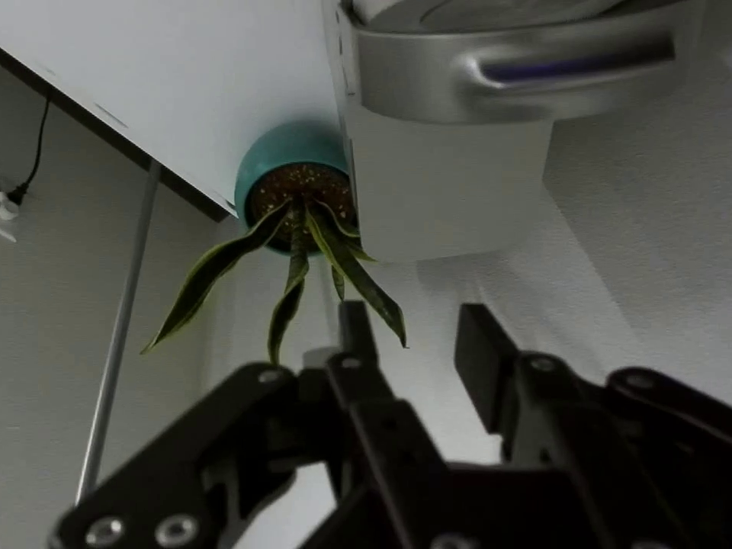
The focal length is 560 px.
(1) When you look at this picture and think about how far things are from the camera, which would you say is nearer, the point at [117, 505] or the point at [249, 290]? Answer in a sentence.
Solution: Between the point at [117, 505] and the point at [249, 290], the one more in the foreground is the point at [117, 505].
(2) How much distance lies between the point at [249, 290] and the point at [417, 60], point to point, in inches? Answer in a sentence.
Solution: As the crow flies, the point at [249, 290] to the point at [417, 60] is 36.5 in.
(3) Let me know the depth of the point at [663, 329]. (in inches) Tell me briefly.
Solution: The depth of the point at [663, 329] is 24.0 in.
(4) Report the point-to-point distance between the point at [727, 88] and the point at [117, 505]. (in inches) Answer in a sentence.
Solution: The distance of the point at [727, 88] from the point at [117, 505] is about 31.7 in.
